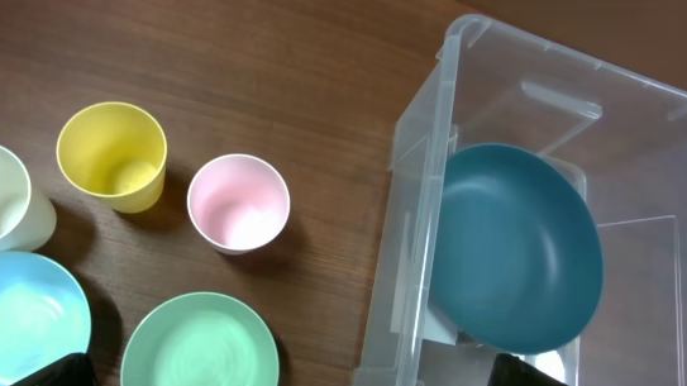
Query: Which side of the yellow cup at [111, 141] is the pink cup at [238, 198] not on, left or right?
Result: left
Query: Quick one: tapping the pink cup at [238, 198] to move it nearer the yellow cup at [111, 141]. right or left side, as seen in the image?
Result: right
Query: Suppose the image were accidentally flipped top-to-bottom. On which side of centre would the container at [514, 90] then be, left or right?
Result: right
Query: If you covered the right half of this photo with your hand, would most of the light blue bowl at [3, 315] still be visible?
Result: yes
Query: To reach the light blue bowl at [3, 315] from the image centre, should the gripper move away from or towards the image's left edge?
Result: towards
